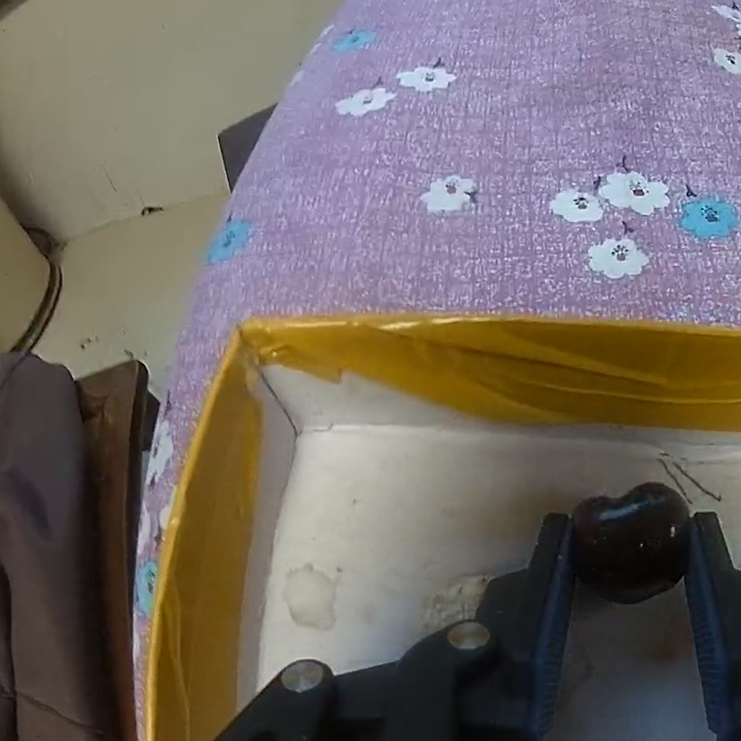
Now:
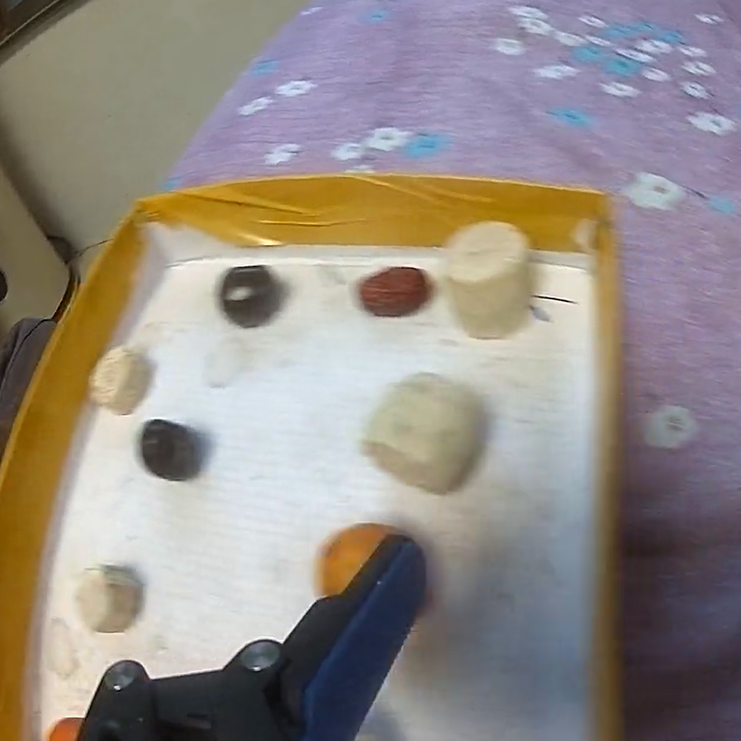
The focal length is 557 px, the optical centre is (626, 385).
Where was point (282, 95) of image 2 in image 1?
[408, 87]
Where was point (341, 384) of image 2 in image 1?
out of view
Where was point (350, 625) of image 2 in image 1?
on the gripper
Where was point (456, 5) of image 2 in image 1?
out of view
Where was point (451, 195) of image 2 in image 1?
out of view
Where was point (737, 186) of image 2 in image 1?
out of view
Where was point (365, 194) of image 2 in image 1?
out of view
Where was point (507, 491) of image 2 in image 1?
out of view
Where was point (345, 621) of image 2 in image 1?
on the gripper
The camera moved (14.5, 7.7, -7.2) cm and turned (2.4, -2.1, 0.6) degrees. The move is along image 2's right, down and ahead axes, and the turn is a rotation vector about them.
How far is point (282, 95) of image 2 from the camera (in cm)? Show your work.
In image 1: (408, 87)
Lens distortion: too large to triangulate
Depth by eye ≈ 29.4 cm
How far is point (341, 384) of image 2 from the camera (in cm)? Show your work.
In image 1: out of view, so can't triangulate
Depth by eye ≈ 18.7 cm
